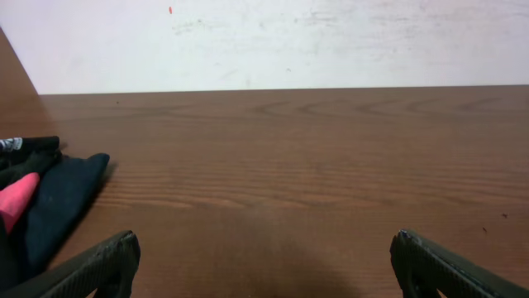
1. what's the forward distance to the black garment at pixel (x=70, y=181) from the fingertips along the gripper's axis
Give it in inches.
7.9 inches.
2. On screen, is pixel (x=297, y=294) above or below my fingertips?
Below.
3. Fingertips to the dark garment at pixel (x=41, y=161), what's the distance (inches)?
14.8 inches.
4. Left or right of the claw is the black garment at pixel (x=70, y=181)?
Left.
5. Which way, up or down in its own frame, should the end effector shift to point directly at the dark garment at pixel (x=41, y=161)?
Down.
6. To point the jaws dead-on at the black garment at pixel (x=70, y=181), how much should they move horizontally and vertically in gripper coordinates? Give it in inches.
Left by 9.3 inches, then down by 4.1 inches.
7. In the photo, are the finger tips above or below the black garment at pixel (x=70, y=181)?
Below.
